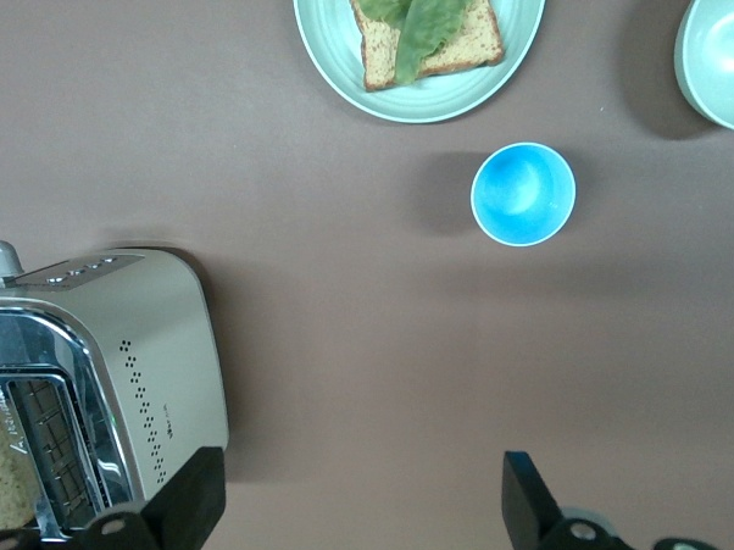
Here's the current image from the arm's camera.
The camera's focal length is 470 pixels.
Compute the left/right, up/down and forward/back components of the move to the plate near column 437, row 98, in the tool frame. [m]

right by 0.047 m / up by 0.212 m / forward by 0.261 m

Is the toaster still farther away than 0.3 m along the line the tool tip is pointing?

no

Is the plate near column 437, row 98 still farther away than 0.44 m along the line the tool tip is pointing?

no

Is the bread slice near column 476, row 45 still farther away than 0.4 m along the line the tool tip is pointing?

no

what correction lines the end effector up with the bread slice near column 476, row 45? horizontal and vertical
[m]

right by 0.075 m / up by 0.244 m

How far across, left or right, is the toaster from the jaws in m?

left by 0.190 m

